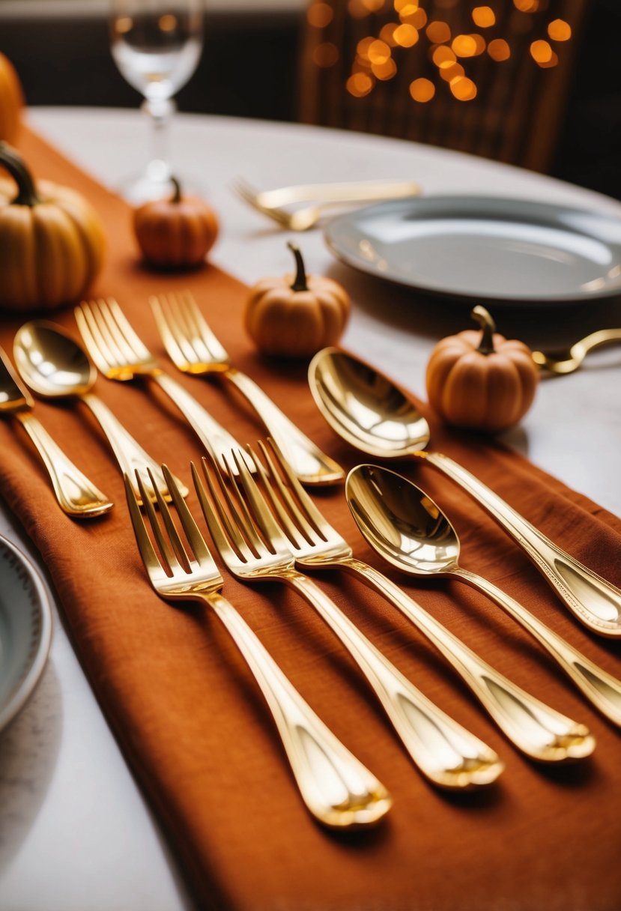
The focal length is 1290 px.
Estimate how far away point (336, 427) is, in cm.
67.7
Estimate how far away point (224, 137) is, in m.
1.25
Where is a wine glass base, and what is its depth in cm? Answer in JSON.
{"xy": [156, 185], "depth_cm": 106.4}
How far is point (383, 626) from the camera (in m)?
0.55
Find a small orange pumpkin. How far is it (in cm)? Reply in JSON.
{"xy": [481, 378], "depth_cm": 68.2}
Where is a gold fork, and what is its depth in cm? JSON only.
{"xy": [473, 669], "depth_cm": 51.6}
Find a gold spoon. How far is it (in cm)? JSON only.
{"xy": [77, 380], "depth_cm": 71.6}
